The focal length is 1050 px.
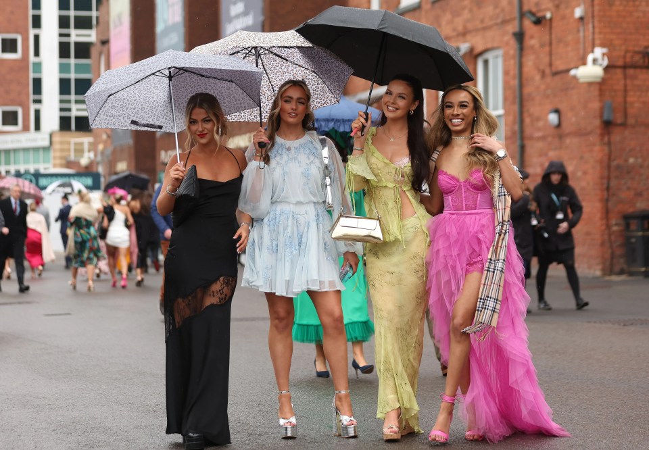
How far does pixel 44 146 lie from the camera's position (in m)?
76.9

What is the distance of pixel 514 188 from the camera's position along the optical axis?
5.87m

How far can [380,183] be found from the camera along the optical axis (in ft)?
20.1

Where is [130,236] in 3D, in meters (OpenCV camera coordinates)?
(-3.86, 0.24, 20.88)

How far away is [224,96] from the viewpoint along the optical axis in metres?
6.66

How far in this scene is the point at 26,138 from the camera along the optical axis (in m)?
76.4

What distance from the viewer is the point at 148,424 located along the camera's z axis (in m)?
6.52

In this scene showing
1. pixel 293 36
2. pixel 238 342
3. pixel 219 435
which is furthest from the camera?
pixel 238 342

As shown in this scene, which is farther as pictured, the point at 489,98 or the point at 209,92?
the point at 489,98

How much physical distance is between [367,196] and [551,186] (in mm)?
7892

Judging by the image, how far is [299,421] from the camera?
658cm

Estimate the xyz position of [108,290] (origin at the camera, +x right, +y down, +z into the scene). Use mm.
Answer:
(-3918, 1183, 19047)

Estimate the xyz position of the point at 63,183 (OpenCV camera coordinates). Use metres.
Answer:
(-9.28, -1.48, 37.31)

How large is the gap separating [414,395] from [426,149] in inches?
56.0

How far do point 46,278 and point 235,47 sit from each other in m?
18.2

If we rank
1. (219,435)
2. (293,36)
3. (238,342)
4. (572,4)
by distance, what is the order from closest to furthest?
(219,435) < (293,36) < (238,342) < (572,4)

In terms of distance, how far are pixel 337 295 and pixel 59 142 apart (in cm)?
7278

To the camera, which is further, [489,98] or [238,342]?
[489,98]

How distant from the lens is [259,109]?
6.92 metres

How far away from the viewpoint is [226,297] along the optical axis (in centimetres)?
604

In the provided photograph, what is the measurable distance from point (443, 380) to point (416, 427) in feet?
7.00

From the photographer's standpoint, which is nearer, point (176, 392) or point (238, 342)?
point (176, 392)

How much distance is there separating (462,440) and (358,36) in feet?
8.22
